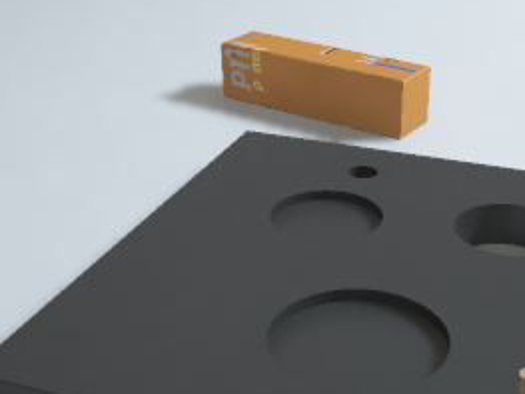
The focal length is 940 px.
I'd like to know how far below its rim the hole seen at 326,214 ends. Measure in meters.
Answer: 0.004
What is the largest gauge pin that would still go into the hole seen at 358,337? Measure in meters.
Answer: 0.047
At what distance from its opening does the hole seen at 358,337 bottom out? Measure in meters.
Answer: 0.004
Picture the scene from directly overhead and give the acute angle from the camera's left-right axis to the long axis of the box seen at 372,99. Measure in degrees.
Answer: 37
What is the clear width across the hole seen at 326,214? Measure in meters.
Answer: 0.036
